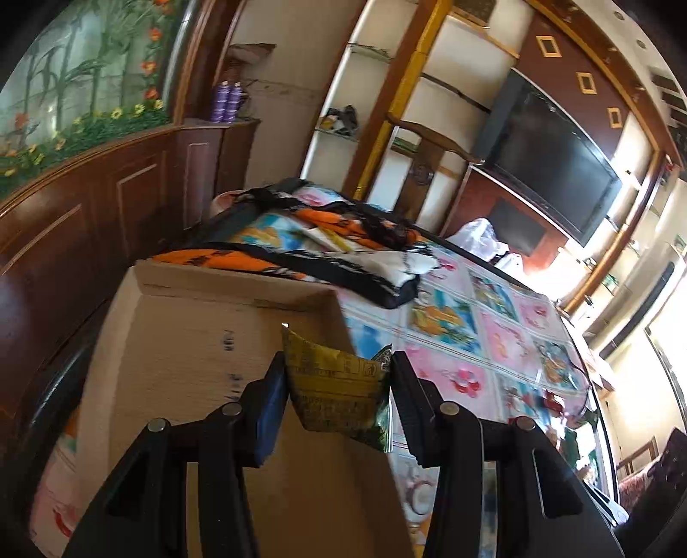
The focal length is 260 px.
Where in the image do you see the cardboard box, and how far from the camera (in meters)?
(193, 344), 0.199 meters

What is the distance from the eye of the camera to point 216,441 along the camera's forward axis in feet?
0.202

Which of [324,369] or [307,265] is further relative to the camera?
[307,265]

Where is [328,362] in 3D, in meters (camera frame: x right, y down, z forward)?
(-0.006, 0.030, 0.105)

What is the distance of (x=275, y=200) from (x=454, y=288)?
35.3cm

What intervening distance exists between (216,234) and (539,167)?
1.707m

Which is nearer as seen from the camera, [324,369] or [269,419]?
[269,419]

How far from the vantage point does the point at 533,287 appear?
175.5cm

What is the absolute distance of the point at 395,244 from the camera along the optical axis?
0.427m

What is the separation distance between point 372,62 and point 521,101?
848 mm

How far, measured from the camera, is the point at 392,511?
0.131 meters

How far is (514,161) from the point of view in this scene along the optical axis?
1152 mm

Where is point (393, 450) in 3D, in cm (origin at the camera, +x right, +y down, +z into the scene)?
(4.6, 14.3, 19.9)

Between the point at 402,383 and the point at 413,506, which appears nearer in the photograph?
the point at 402,383

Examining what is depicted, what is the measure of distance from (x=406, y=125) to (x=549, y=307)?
0.836 meters

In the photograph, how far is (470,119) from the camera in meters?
1.148

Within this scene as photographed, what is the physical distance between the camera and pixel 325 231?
16.69 inches

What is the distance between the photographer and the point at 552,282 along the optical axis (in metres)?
1.708
